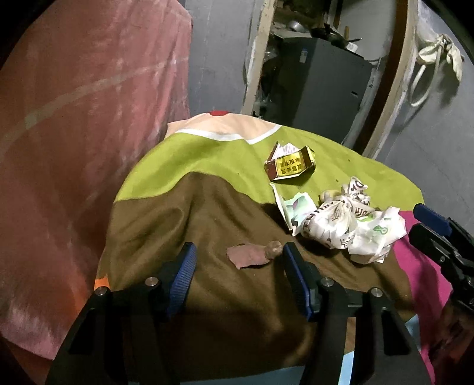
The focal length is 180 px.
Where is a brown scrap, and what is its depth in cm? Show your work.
Position in the image: (248, 256)
Opposite edges: (253, 243), (256, 266)
Apparent size = sqrt((256 - 253)^2 + (266 - 243)^2) = 23 px
Real size: about 1.6 cm
Depth = focal length * real size / apparent size = 180 * 1.6 / 23 = 12.5 cm
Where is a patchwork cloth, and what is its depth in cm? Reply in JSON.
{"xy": [184, 213], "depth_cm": 11.6}
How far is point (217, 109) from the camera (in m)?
0.588
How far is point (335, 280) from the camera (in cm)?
11.6
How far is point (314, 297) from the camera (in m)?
0.066
